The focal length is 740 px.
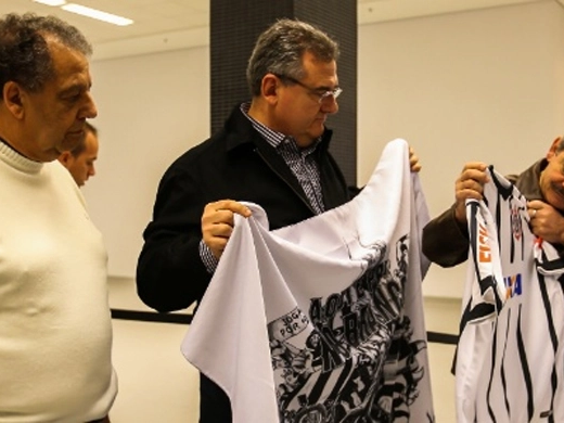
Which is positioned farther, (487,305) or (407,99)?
(407,99)

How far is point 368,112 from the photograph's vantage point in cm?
903

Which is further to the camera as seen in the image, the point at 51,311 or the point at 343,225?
the point at 343,225

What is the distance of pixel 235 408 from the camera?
1504 mm

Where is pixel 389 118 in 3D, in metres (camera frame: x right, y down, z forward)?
(1.29, -1.11, 8.90)

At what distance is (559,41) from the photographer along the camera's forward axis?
8.25 m

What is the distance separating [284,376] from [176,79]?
980cm

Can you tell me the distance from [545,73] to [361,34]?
226 centimetres

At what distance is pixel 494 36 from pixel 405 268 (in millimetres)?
7063

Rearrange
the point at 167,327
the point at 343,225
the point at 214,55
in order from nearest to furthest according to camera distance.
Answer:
the point at 343,225 < the point at 214,55 < the point at 167,327

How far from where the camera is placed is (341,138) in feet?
13.4

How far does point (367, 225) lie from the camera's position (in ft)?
6.11

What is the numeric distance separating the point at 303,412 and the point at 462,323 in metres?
0.43

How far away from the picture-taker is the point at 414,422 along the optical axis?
1.85 metres

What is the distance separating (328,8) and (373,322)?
2.68m

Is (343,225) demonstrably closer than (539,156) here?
Yes

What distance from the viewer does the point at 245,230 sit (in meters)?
1.48

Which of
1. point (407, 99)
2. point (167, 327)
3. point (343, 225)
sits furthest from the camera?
point (407, 99)

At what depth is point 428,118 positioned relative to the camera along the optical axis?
8.64 meters

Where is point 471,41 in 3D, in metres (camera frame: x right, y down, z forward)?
(2.14, -1.92, 8.43)

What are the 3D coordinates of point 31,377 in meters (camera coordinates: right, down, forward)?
(-0.50, 0.33, 1.48)

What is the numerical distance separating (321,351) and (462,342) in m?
0.33

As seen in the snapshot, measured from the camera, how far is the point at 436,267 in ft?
28.9
